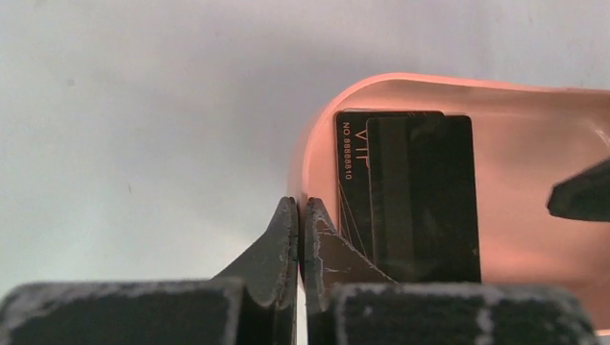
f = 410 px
Taking depth into account, point 99,11 and point 522,11 are 0.365 meters apart.
In camera coordinates, point 572,173 has a depth of 0.199 meters.
Looking through the camera, point 511,175 is about 0.195 meters away.
Point 522,11 is more remote from the camera than point 269,65 by 0.142 meters.
From the look of it, point 20,59 is 0.182 meters from the camera.
The camera's distance to point 594,230 comes out to 0.201 meters.
From the look of it, point 99,11 is 0.201 meters from the camera.
Straight-line distance, point 594,230 to point 269,65: 0.191 meters.
